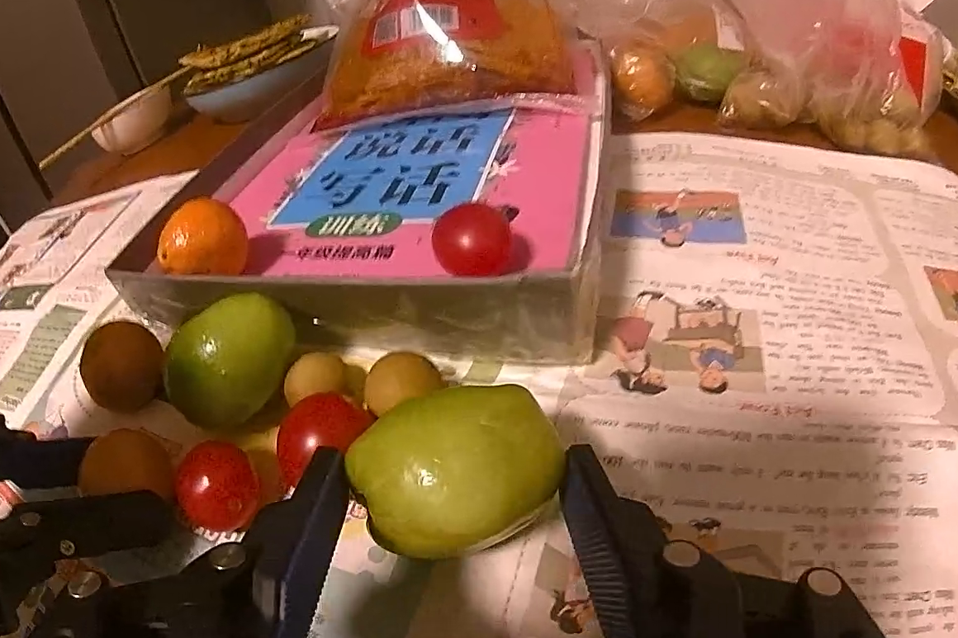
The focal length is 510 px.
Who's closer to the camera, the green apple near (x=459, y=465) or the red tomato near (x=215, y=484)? Should be the green apple.
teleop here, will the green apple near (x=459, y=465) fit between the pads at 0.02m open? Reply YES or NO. NO.
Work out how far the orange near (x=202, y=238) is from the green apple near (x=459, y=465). About 0.161m, straight-line.
